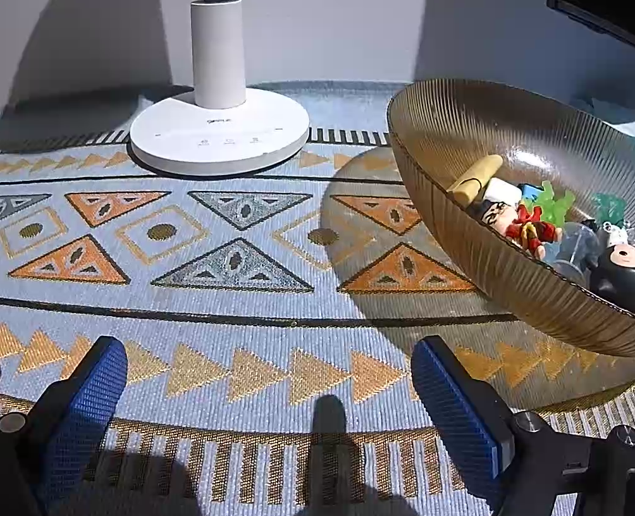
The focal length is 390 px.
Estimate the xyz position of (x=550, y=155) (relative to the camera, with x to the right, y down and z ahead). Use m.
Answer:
(0.219, -0.089, 0.306)

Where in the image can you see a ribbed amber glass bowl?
[503, 267]

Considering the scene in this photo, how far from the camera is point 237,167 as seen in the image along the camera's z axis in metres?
0.266

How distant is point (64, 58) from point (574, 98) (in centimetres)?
64.2

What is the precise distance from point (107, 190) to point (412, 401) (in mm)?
242

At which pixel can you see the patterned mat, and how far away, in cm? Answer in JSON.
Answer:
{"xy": [199, 267], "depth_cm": 20.7}

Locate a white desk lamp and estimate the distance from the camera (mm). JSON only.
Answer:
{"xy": [218, 140], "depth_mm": 280}

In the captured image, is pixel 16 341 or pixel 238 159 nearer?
pixel 16 341

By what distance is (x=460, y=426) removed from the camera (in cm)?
7.9

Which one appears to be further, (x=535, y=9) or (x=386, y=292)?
(x=535, y=9)

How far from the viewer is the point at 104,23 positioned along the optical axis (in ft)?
1.035

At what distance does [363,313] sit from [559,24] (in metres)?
0.434

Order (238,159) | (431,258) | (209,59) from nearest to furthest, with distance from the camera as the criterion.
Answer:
(431,258) < (238,159) < (209,59)

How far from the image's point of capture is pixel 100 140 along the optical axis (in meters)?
0.307

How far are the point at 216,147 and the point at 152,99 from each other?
169mm

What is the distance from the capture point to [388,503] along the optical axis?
4.96 inches

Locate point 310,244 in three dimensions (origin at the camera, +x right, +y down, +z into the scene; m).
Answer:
(-0.004, -0.008, 0.229)

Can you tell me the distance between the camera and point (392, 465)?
0.138 metres

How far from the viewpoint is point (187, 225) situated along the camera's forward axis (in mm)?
232

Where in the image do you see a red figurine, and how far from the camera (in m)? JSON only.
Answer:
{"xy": [525, 226], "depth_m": 0.189}

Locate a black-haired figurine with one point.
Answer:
[620,270]

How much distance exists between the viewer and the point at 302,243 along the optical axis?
0.229m
